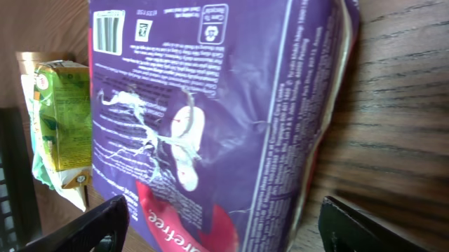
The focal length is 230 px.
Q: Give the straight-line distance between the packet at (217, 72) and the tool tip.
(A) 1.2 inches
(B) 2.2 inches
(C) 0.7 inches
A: (B) 2.2 inches
